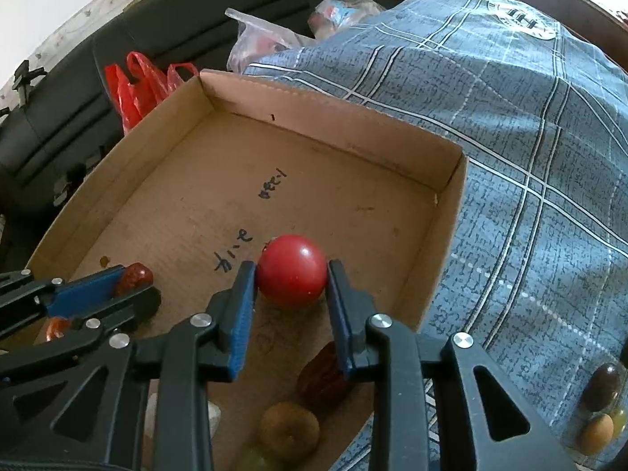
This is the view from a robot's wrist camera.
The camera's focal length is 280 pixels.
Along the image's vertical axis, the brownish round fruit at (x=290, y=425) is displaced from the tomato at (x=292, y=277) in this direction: down.
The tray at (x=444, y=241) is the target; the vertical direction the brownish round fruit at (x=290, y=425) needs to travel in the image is up.
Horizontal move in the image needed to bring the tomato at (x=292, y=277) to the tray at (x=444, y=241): right.
